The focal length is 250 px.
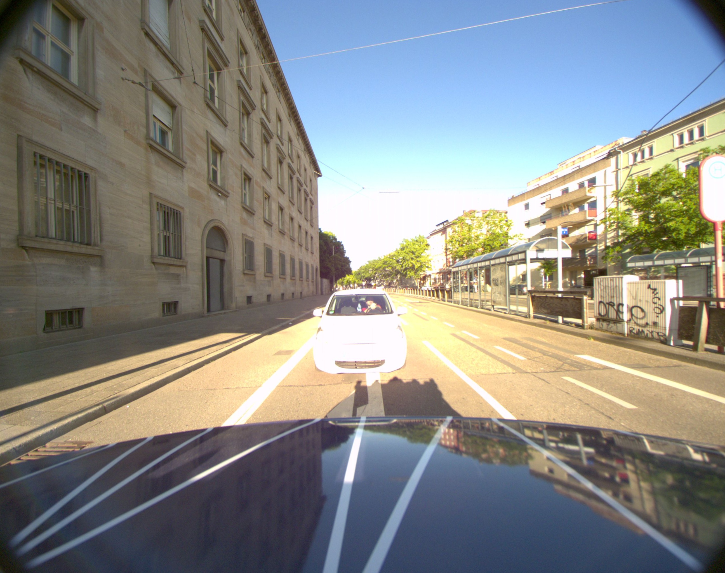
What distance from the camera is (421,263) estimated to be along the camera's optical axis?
63.8m

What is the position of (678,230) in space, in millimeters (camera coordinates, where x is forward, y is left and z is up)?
(18515, -22883, 4279)

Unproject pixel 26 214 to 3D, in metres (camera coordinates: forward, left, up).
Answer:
(5.60, 7.41, 1.64)

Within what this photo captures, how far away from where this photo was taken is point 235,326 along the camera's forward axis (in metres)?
10.2

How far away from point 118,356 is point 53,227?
12.2 ft

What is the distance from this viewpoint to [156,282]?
359 inches

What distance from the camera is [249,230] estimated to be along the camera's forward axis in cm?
1644

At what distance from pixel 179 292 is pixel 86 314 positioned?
343cm

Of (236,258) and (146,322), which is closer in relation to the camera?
(146,322)

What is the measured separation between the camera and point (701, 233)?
1928 centimetres

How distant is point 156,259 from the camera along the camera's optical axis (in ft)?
30.4

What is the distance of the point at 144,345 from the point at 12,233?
3.46 metres

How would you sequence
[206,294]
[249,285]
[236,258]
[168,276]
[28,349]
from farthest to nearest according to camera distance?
[249,285]
[236,258]
[206,294]
[168,276]
[28,349]

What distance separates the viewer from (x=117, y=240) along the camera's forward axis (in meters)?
7.69

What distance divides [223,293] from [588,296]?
15485mm

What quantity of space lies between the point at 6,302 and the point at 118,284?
2.46 m

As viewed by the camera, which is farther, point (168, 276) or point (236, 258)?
point (236, 258)

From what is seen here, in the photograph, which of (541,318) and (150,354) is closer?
(150,354)

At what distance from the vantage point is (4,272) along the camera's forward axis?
5287mm

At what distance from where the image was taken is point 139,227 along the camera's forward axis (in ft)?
27.7

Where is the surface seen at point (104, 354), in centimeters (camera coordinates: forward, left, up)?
(608, 619, -155)

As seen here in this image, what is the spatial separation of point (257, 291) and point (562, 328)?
16.6 m

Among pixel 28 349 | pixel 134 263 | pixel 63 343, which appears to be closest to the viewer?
pixel 28 349
